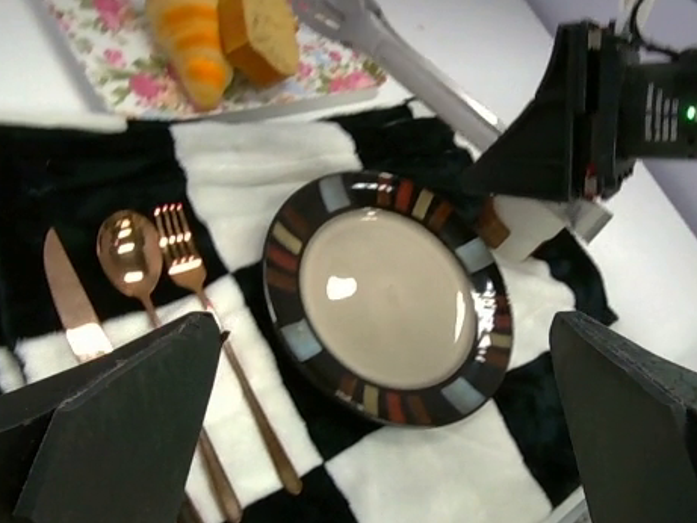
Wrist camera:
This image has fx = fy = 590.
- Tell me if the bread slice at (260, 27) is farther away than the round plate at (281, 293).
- yep
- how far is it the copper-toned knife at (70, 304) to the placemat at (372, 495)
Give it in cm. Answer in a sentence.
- The actual distance between the copper-toned knife at (70, 304) and the placemat at (372, 495) is close to 22.6cm.
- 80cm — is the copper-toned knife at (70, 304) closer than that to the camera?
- yep
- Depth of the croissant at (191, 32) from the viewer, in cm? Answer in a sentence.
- The croissant at (191, 32) is at a depth of 49.9cm.
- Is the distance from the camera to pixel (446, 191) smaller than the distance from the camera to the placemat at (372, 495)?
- nope
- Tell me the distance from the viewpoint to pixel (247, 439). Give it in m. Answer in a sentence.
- In camera coordinates, pixel (247, 439) has a depth of 0.383m.
